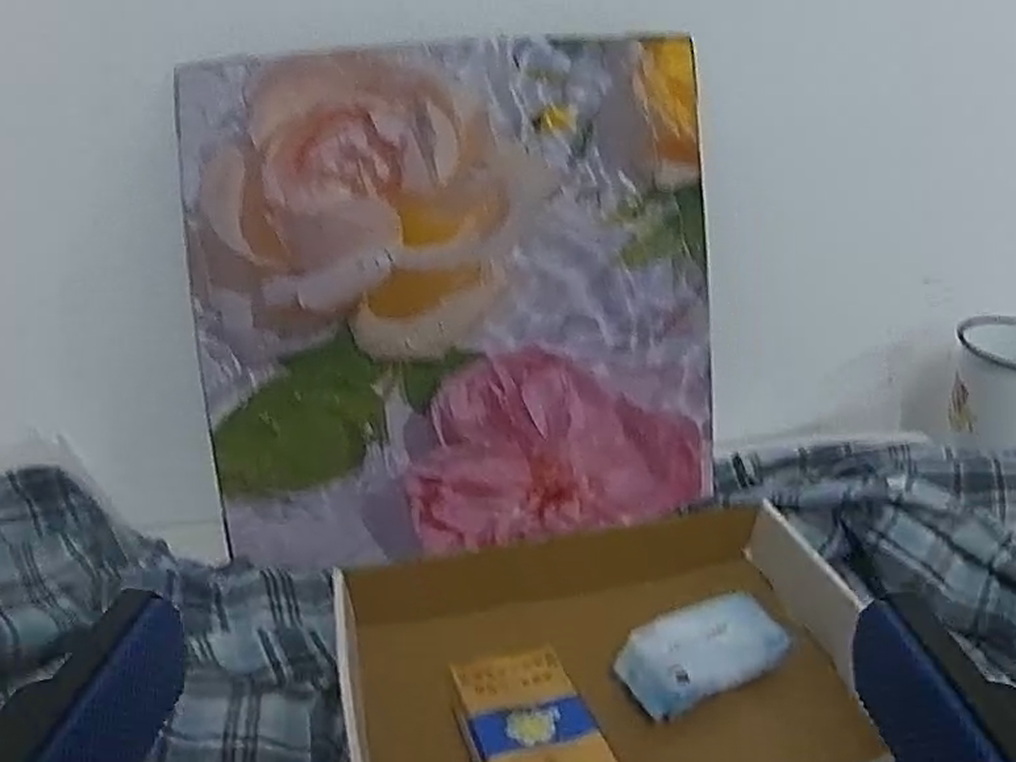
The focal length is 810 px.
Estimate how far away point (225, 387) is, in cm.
43.1
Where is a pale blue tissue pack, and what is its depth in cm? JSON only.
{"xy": [715, 646], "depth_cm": 35.4}
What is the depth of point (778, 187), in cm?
52.7
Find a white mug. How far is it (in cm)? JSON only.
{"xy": [1015, 384], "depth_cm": 48.3}
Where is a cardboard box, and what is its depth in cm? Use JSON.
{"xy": [752, 753], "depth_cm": 32.3}
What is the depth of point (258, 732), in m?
0.336
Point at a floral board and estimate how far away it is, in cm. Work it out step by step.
Pixel: (452, 308)
Opposite edges: (195, 319), (706, 280)
Apparent size = √((706 − 195)² + (319 − 280)²) = 512 px
True size ≈ 29.4 cm
Depth = focal length × true size / apparent size = 810 × 29.4 / 512 = 46.5 cm
